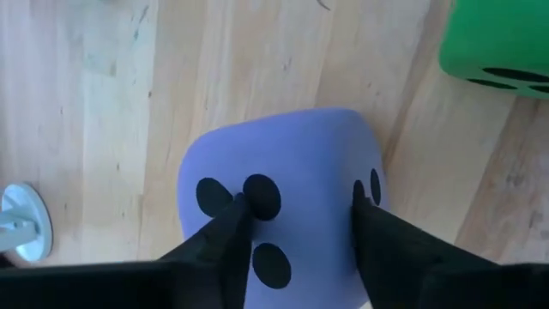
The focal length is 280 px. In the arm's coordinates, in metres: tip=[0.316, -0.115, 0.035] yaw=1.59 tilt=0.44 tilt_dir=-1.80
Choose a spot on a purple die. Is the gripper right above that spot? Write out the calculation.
Purple die: pixel (283, 163)
Where the gripper would land: (302, 206)
Offset right in the image ~ -0.002 m
Offset up in the image ~ 0.021 m
Image right, in the arm's axes = (cos(yaw), sin(yaw)) = (cos(1.59), sin(1.59)) = (-0.019, 1.000)
Image up, in the arm's axes = (-sin(yaw), cos(yaw)) = (-1.000, -0.019)
Move = offset right * image right + offset up * image up = -0.002 * (-0.019, 1.000) + 0.021 * (-1.000, -0.019) = (-0.021, -0.002) m
New position = tip + move = (0.316, -0.115) + (-0.021, -0.002) = (0.295, -0.117) m
Length of the move = sqrt((-0.021)**2 + (-0.002)**2) = 0.021 m
Lined up (within 0.02 m)? 0.021 >= 0.02, so no
